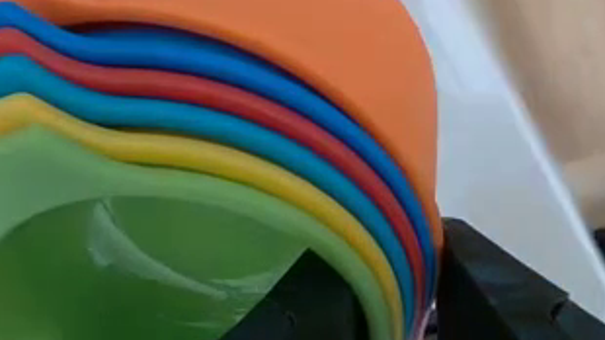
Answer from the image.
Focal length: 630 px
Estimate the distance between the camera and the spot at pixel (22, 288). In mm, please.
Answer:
106 mm
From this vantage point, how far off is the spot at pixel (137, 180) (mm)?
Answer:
84 mm
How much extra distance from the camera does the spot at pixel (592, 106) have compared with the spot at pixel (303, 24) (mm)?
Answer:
130 mm
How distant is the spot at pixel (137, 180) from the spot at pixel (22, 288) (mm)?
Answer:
37 mm
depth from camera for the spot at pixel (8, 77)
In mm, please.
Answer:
82 mm
